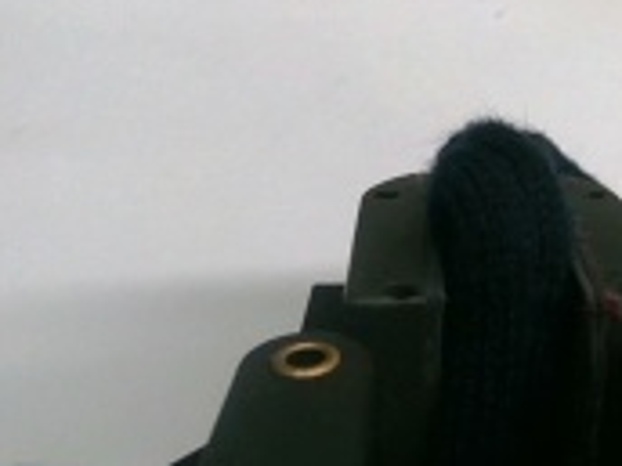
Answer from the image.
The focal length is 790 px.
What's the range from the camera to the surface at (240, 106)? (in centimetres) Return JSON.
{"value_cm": 25.3}
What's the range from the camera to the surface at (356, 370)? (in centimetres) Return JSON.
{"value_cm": 7.6}
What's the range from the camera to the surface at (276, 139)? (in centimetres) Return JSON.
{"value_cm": 24.6}
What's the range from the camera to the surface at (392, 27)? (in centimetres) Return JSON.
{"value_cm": 27.4}
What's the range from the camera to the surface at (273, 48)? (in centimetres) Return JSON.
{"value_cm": 26.6}
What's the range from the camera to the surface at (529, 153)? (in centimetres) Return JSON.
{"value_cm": 9.5}
